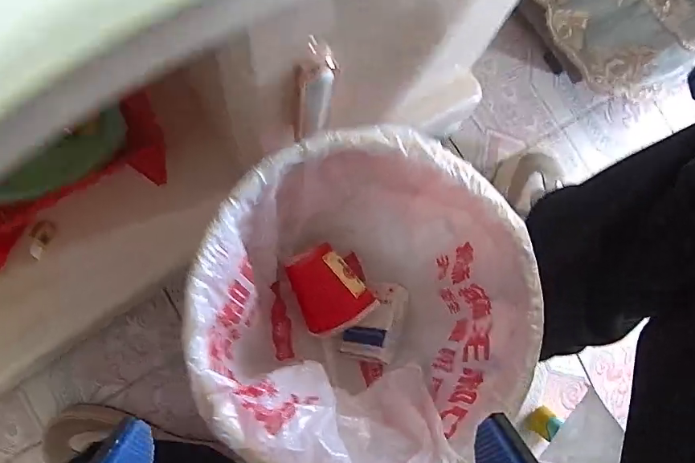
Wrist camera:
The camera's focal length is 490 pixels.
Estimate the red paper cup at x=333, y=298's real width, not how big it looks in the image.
6.8cm
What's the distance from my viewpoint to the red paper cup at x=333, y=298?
49.8cm
